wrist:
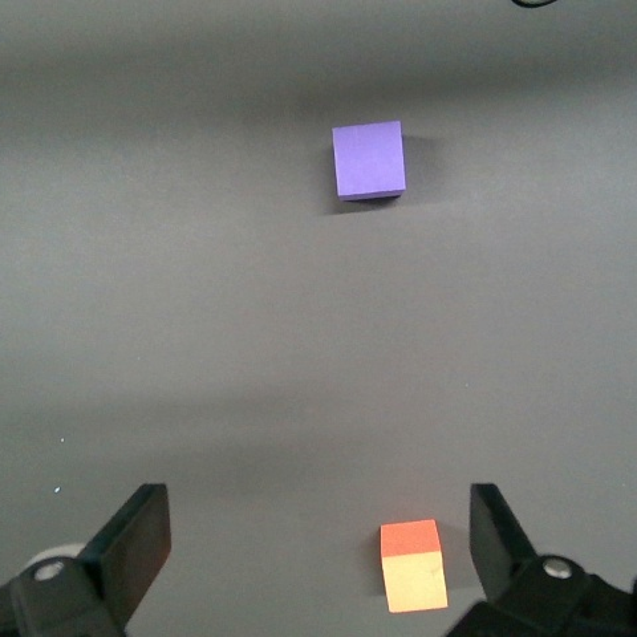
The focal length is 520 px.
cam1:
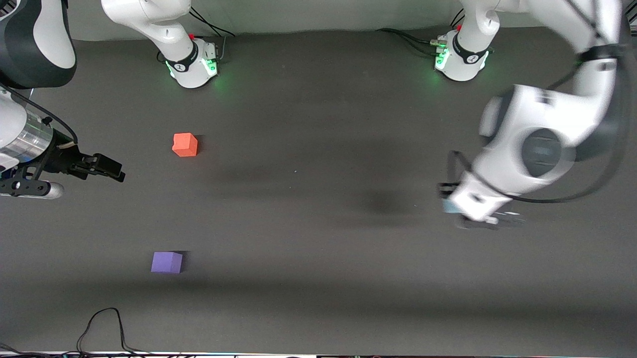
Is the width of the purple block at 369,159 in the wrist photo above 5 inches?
no
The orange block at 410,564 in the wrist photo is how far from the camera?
approximately 20.5 inches
